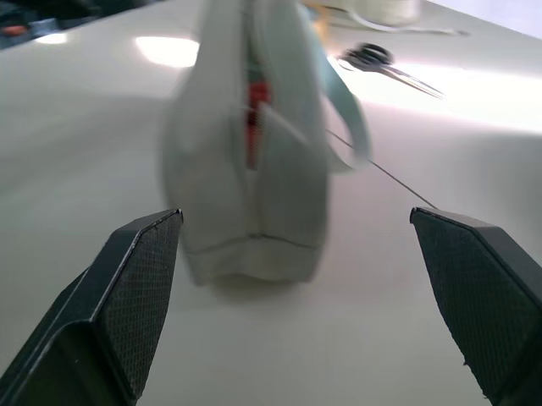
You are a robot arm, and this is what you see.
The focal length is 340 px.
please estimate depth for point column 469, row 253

About 7.4 centimetres

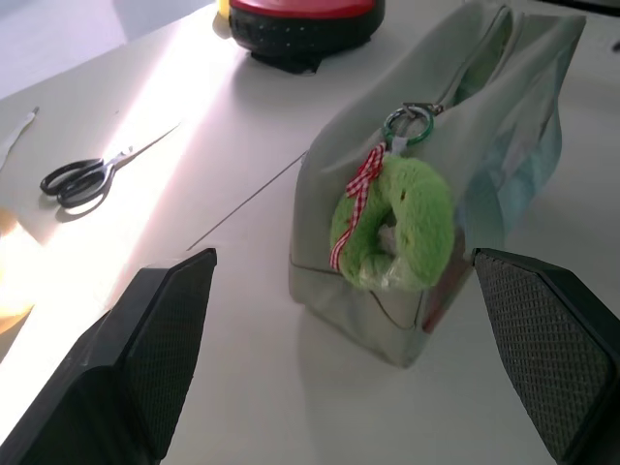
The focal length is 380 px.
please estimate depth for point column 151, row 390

About 6.5 centimetres

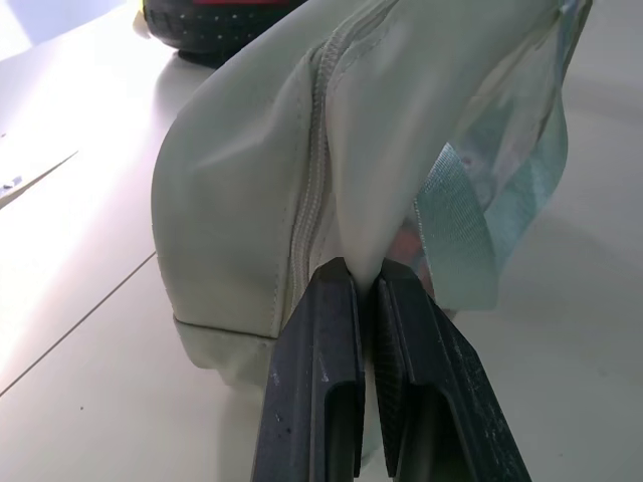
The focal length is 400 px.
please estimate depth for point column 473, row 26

About 8.9 centimetres

